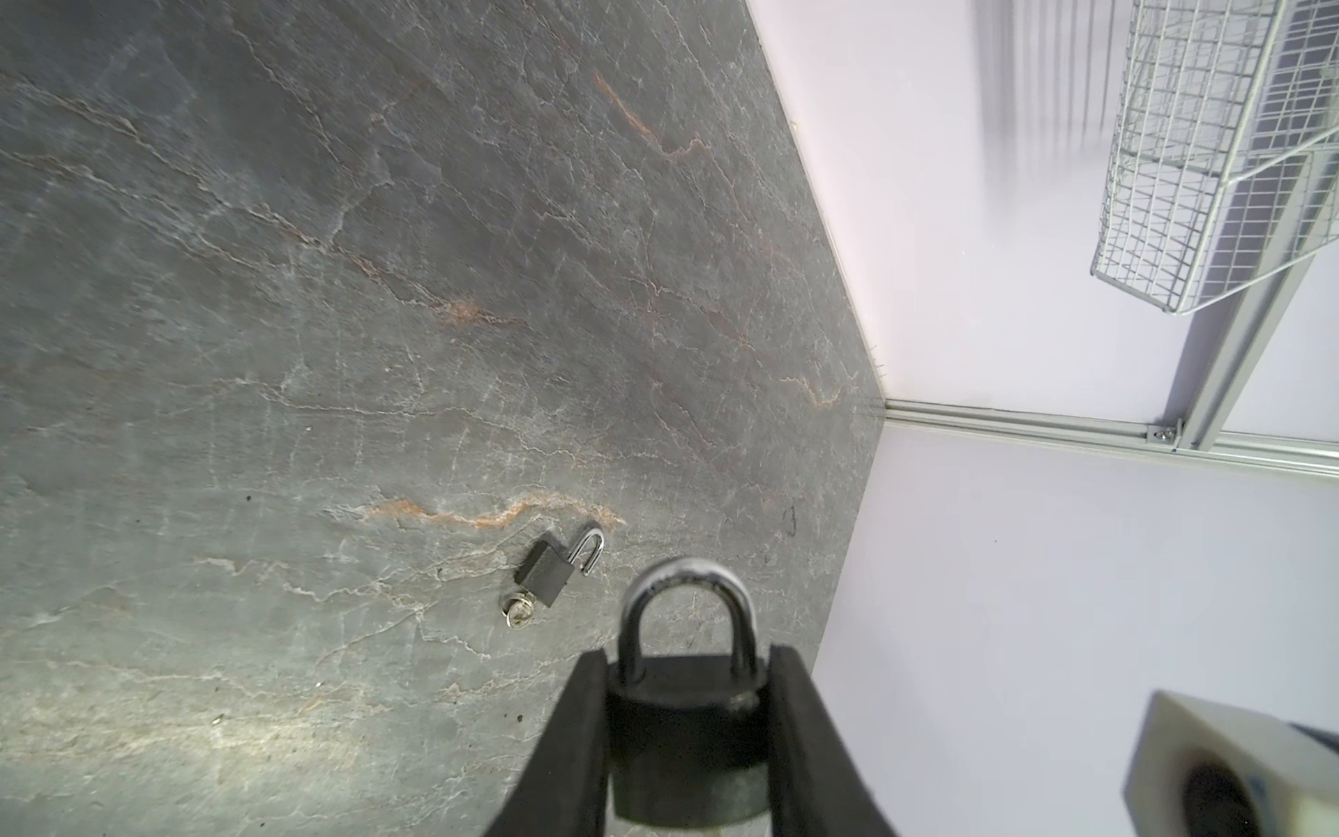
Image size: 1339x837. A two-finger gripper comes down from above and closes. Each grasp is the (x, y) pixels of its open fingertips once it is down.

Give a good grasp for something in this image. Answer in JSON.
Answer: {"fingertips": [[506, 550], [560, 605]]}

